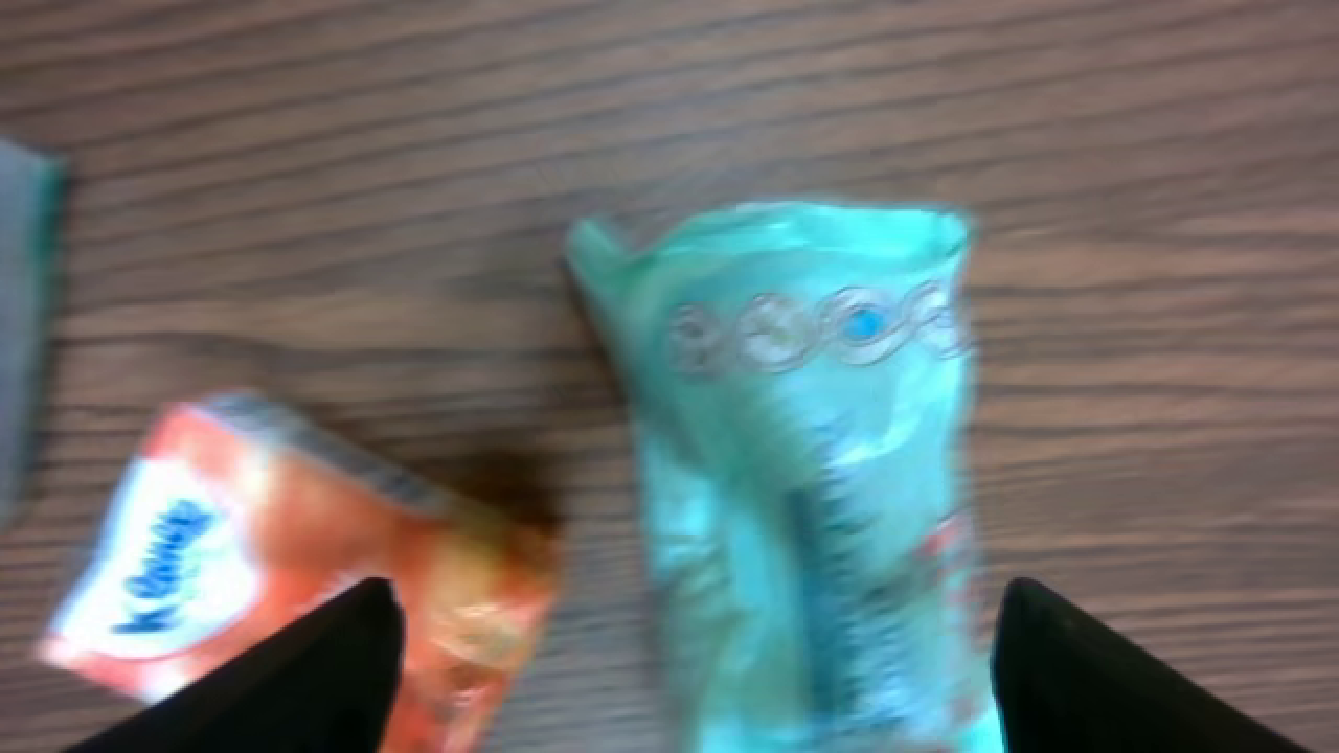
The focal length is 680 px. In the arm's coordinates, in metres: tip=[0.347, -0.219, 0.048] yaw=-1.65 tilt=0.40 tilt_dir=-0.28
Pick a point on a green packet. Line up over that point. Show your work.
Green packet: pixel (779, 321)
Going straight down, the gripper lands at: (647, 522)
Error right in the picture ≈ 0.019 m
Error up in the picture ≈ 0.042 m
Picture right, in the arm's axes = (cos(yaw), sin(yaw)) = (cos(-1.65), sin(-1.65)) = (-0.079, -0.997)
Picture up, in the arm's axes = (-sin(yaw), cos(yaw)) = (0.997, -0.079)
Move = error right · picture right + error up · picture up = 0.019 · (-0.079, -0.997) + 0.042 · (0.997, -0.079) = (0.040, -0.022) m
Goal = tip + move = (0.347, -0.219) + (0.040, -0.022) = (0.387, -0.241) m
Length of the move = √(0.040² + (-0.022)²) = 0.046 m
Lined up before moving (within 0.02 m)? 0.046 ≥ 0.02, so no
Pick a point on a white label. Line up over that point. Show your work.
White label: pixel (170, 586)
Going straight down, the gripper lands at: (647, 522)
Error right in the picture ≈ -0.084 m
Error up in the picture ≈ -0.005 m
Picture right, in the arm's axes = (cos(yaw), sin(yaw)) = (cos(-1.65), sin(-1.65)) = (-0.079, -0.997)
Picture up, in the arm's axes = (-sin(yaw), cos(yaw)) = (0.997, -0.079)
Move = error right · picture right + error up · picture up = -0.084 · (-0.079, -0.997) + (-0.005) · (0.997, -0.079) = (0.002, 0.084) m
Goal = tip + move = (0.347, -0.219) + (0.002, 0.084) = (0.349, -0.135) m
Length of the move = √(0.002² + 0.084²) = 0.084 m
Lined up before moving (within 0.02 m)? 0.084 ≥ 0.02, so no
